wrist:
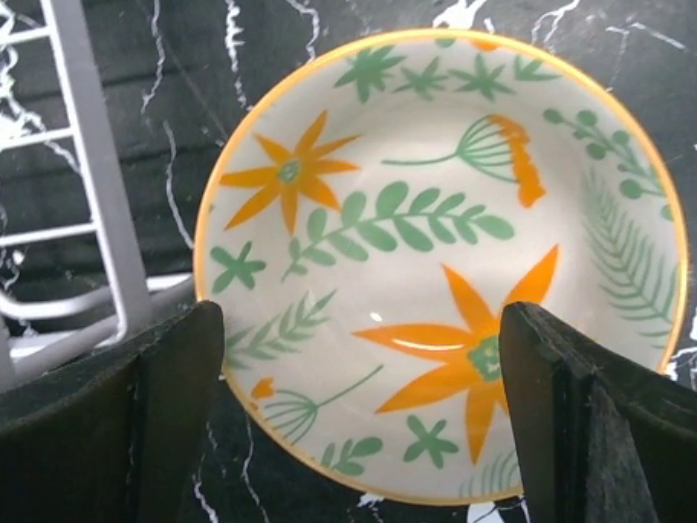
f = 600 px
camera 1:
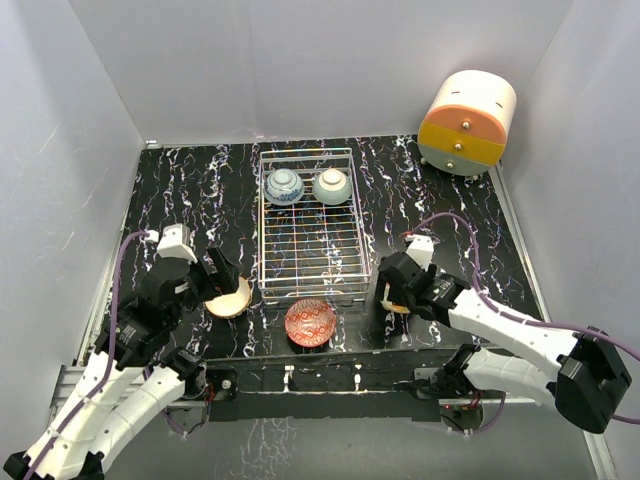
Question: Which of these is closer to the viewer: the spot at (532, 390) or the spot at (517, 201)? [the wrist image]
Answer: spot at (532, 390)

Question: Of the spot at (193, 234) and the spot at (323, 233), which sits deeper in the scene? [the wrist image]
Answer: spot at (193, 234)

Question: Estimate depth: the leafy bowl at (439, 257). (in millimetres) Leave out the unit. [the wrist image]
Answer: 186

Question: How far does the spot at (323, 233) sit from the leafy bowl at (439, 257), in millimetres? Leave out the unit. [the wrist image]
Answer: 37

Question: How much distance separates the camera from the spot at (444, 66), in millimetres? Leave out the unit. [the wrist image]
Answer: 145

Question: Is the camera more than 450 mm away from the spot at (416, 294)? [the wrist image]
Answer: Nope.

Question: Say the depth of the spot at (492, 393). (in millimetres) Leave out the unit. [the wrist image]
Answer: 175

